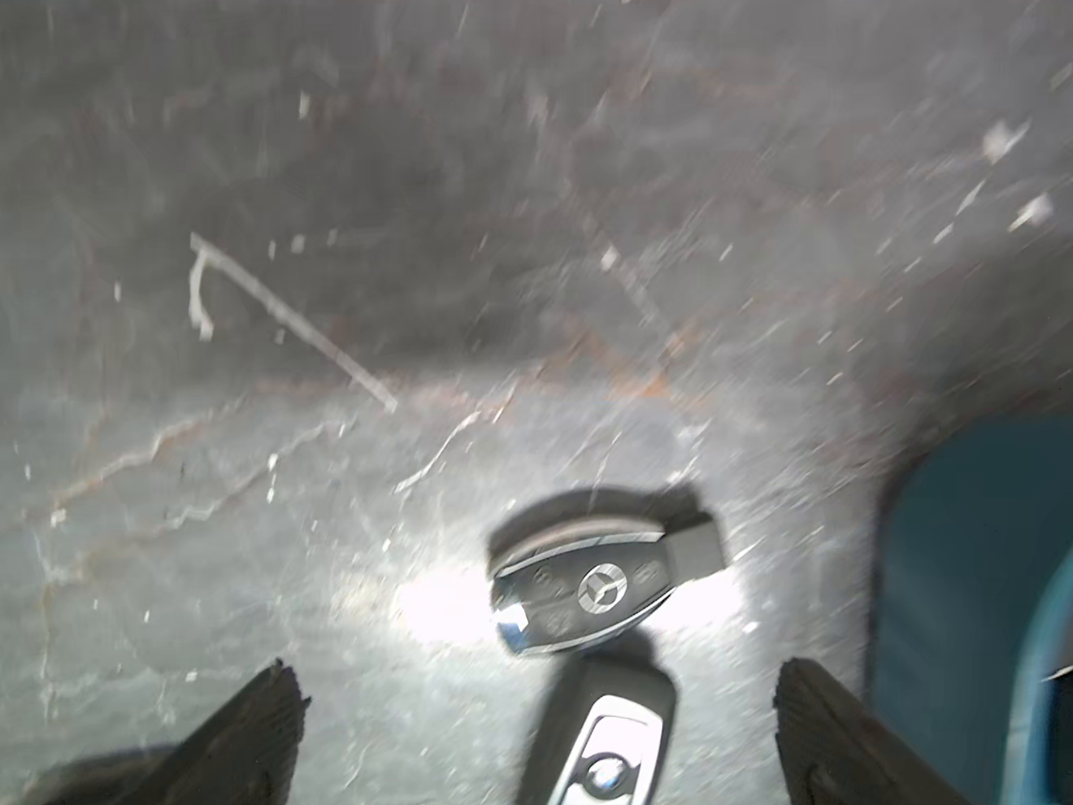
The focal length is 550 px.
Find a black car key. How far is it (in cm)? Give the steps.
Position in the image: (580, 581)
Edges: (492, 607), (720, 543)
Span in pixels = √((720 - 492)² + (607 - 543)²) = 237 px
Real span ≈ 7.2 cm
Depth = focal length · real span / span in pixels = 550 · 7.2 / 237 = 16.7 cm
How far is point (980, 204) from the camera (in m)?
0.172
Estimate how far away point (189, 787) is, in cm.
6.6
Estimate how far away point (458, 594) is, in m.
0.175
